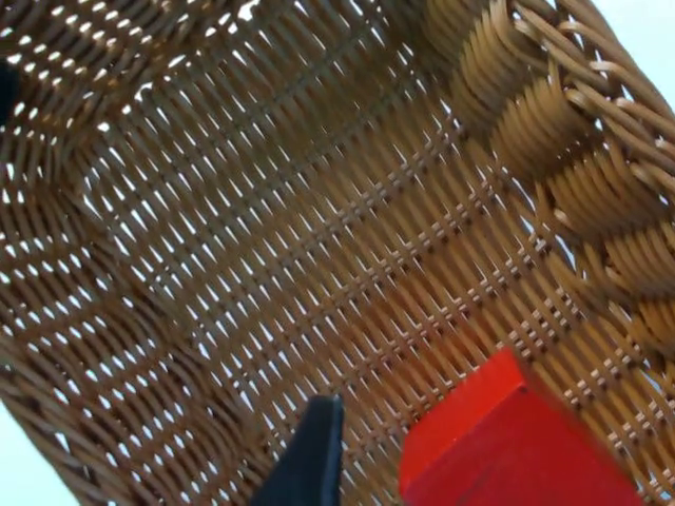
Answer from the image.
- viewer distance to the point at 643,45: 32.7cm
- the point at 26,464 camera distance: 33.4cm
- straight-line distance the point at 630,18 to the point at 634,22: 0.3cm
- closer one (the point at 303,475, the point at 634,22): the point at 303,475
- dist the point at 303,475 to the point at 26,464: 30.0cm
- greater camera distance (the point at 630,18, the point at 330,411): the point at 630,18
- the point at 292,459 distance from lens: 9.3cm
